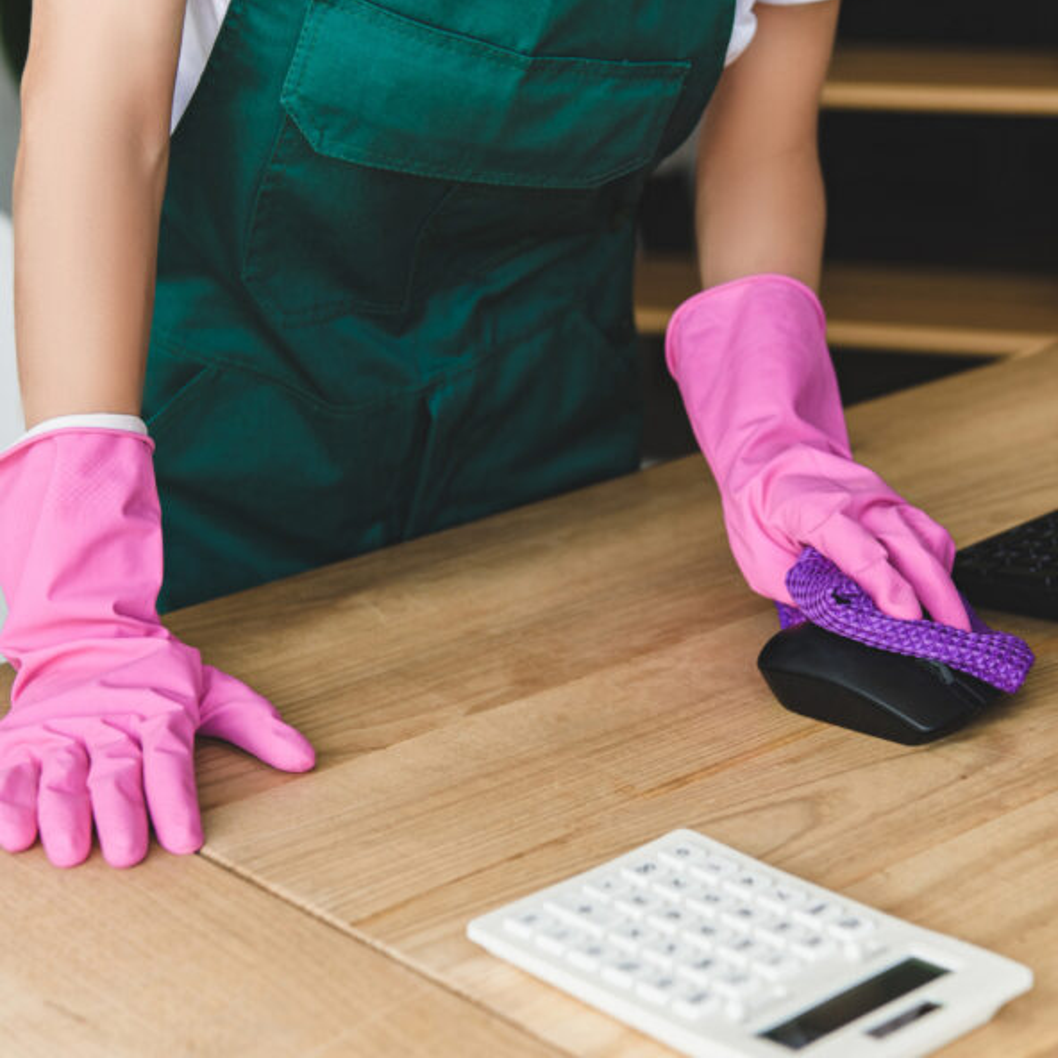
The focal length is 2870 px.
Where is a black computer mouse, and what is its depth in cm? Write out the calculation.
Pixel: (871, 687)
Endpoints: (760, 660), (980, 712)
Apparent span = sqrt((980 - 760)^2 + (712 - 660)^2) = 226 px
True span: about 11.7 cm
Distance = focal length * true span / apparent span = 2870 * 11.7 / 226 = 148.6 cm
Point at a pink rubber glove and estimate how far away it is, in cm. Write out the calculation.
Pixel: (797, 451)
Endpoints: (697, 297), (905, 615)
Apparent span = sqrt((905 - 697)^2 + (615 - 297)^2) = 380 px
True span: about 23.0 cm
Distance = focal length * true span / apparent span = 2870 * 23.0 / 380 = 173.7 cm
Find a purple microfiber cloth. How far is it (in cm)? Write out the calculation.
Pixel: (899, 633)
Endpoints: (785, 583), (1026, 672)
Apparent span = sqrt((1026 - 785)^2 + (672 - 583)^2) = 257 px
True span: about 13.5 cm
Distance = focal length * true span / apparent span = 2870 * 13.5 / 257 = 150.8 cm
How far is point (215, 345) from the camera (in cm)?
184.2
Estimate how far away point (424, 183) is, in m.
1.820
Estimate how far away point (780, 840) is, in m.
1.373
